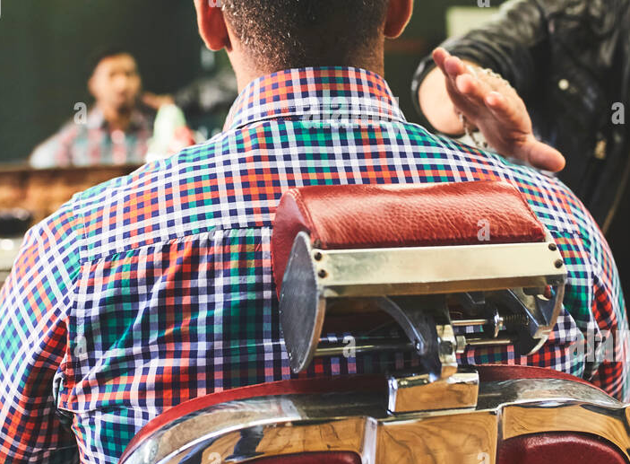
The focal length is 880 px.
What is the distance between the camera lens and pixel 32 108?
158 inches

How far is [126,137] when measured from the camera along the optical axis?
3996mm

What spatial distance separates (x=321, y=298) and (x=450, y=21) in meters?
3.22

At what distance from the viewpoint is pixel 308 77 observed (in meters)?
1.04

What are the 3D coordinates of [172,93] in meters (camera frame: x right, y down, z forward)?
(-0.66, -0.64, 4.10)

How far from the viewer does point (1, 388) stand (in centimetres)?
97

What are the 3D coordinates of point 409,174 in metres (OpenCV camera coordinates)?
(0.11, -0.07, 1.01)

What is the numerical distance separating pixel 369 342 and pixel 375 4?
463mm

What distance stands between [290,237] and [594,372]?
50cm

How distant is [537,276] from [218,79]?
3349mm

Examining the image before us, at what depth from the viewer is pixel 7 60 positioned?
400cm

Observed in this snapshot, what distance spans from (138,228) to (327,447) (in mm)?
317

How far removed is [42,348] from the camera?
93 cm

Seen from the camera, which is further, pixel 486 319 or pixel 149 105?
pixel 149 105

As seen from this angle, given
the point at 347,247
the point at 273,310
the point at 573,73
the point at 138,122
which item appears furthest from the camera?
the point at 138,122

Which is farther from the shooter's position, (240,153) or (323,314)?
(240,153)

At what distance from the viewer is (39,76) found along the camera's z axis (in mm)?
4019

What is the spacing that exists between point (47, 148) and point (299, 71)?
10.5 ft

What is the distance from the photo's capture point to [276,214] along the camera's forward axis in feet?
2.69

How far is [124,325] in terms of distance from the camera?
0.92 meters

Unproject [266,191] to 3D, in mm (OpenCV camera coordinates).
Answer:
(-52, -44, 951)

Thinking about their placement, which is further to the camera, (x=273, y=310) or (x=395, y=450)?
(x=273, y=310)

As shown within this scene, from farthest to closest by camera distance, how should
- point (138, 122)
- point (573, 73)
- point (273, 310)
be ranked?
point (138, 122), point (573, 73), point (273, 310)
